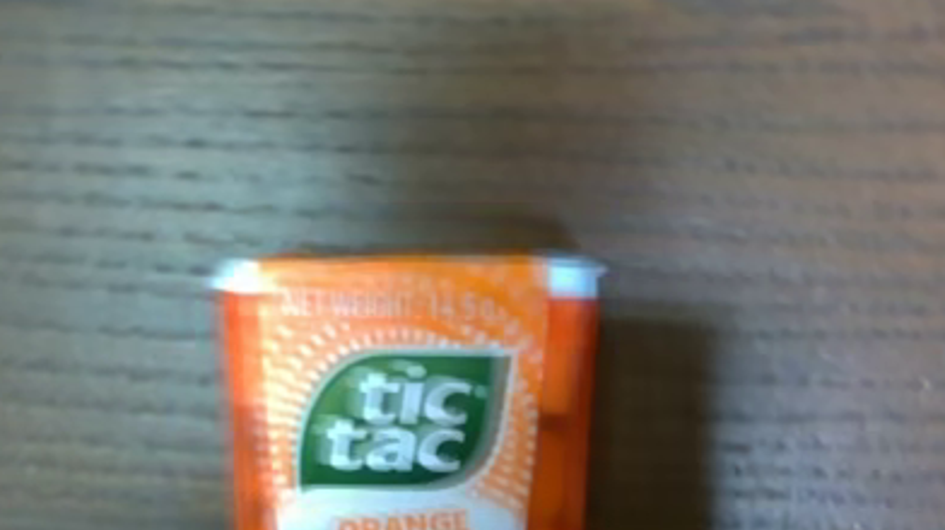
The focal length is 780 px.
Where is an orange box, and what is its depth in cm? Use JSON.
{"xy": [408, 360], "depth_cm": 7.7}
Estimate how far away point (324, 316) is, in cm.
7.7
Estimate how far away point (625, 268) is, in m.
0.09
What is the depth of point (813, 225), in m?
0.09
